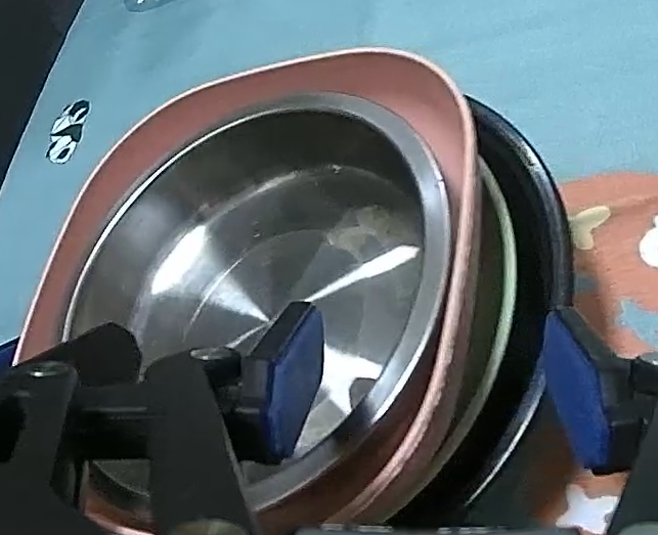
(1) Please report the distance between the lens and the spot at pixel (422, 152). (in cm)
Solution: From where the picture was taken, the spot at pixel (422, 152) is about 15 cm away.
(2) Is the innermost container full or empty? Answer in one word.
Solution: Empty
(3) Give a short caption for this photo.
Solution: Nested bowls on patterned fabric
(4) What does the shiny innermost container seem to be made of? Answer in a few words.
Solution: Stainless steel or similar metal
